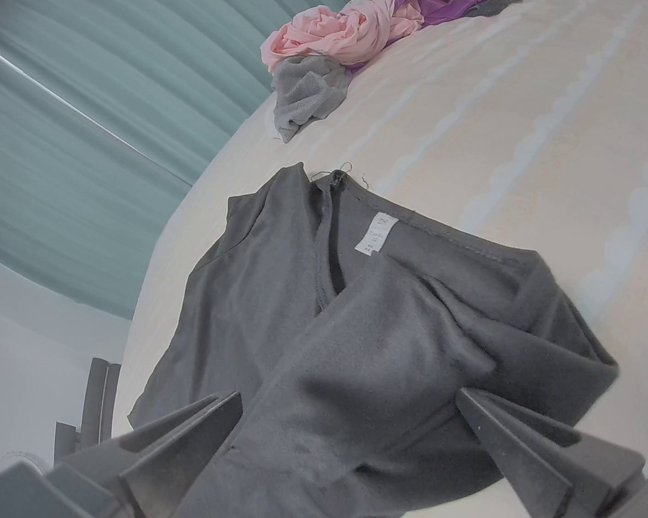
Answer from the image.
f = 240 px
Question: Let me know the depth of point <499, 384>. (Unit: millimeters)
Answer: approx. 73 millimeters

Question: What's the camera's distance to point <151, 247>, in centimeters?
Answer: approx. 163.6 centimeters

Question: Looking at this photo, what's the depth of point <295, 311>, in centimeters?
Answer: approx. 17.1 centimeters

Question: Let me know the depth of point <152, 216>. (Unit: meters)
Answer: approx. 1.496 meters

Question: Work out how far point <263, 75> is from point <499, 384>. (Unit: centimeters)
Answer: approx. 166.7 centimeters

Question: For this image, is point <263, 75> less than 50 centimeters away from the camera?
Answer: no

